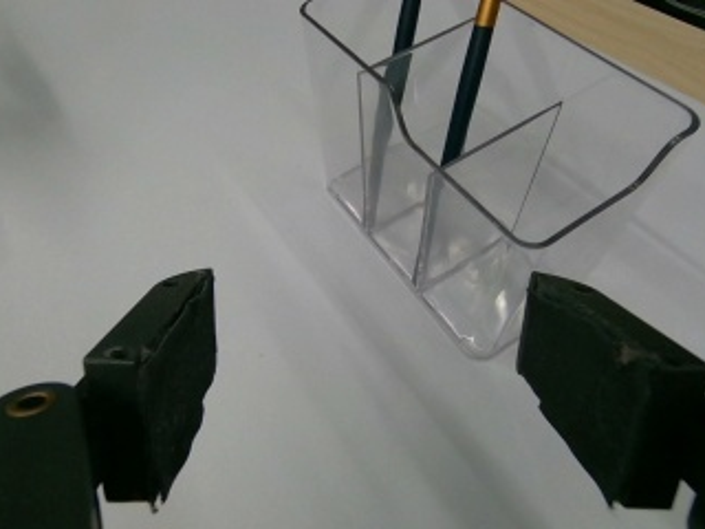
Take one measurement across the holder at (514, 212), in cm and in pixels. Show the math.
True size ≈ 13.6 cm
Edge pixels: (308, 29), (605, 251)
Apparent size = √((605 − 308)² + (251 − 29)²) = 371 px
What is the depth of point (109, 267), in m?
0.256
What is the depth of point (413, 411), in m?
0.197
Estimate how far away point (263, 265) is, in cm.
24.4
